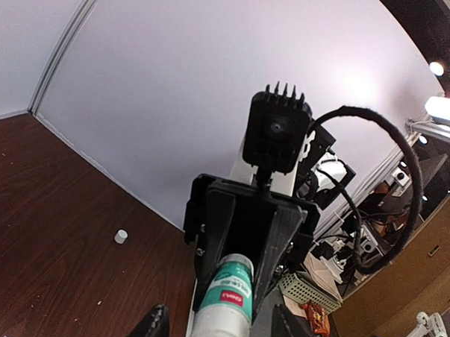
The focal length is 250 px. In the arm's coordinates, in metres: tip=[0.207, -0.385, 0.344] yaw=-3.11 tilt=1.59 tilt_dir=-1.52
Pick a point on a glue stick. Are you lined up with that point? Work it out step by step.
Glue stick: at (222, 326)
Where the gripper would land if lowered straight down: (220, 317)
Error right in the picture: about -0.006 m
Error up in the picture: about -0.013 m
Picture right, in the arm's axes = (cos(yaw), sin(yaw)) = (cos(-3.11), sin(-3.11)) = (-1.000, -0.032)
Picture up, in the arm's axes = (-sin(yaw), cos(yaw)) = (0.032, -1.000)
Move = error right * picture right + error up * picture up = -0.006 * (-1.000, -0.032) + (-0.013) * (0.032, -1.000) = (0.006, 0.013) m
Target = tip + move = (0.207, -0.385) + (0.006, 0.013) = (0.213, -0.372) m
Distance to move = sqrt(0.006^2 + 0.013^2) = 0.014 m
Lined up (within 0.02 m)? 0.014 < 0.02, so yes
